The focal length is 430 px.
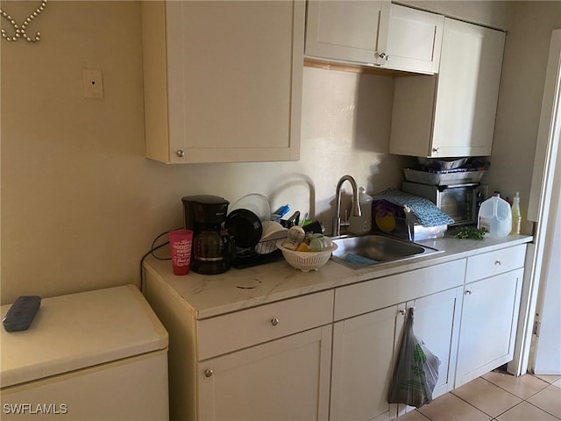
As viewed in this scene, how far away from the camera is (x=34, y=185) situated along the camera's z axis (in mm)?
1626

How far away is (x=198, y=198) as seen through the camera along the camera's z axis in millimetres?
1789

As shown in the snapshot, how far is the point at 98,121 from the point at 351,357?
143 centimetres

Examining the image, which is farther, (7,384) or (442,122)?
(442,122)

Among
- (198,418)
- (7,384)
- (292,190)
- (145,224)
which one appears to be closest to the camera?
(7,384)

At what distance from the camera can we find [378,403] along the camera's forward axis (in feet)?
6.69

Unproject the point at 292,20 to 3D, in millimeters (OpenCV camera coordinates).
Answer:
(46, -741, 1698)

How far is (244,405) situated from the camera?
5.26 feet

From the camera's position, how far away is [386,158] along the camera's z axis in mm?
2645

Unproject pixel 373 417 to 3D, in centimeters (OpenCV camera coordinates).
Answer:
(44, 97, 204)

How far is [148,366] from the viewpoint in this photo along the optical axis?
4.59ft

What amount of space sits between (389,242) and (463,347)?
0.69m

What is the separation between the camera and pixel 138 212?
185 cm

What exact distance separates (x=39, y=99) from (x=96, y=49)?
29 centimetres

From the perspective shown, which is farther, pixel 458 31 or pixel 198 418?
pixel 458 31

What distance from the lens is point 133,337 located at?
1400 millimetres

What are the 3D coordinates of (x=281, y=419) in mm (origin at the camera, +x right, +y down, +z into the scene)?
(5, 828, 1722)

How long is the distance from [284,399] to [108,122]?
4.26 ft

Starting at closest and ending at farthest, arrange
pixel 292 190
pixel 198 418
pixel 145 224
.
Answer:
pixel 198 418, pixel 145 224, pixel 292 190

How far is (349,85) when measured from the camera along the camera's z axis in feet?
7.79

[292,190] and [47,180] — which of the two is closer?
[47,180]

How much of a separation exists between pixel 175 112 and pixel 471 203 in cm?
197

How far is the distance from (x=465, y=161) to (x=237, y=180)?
1491 millimetres
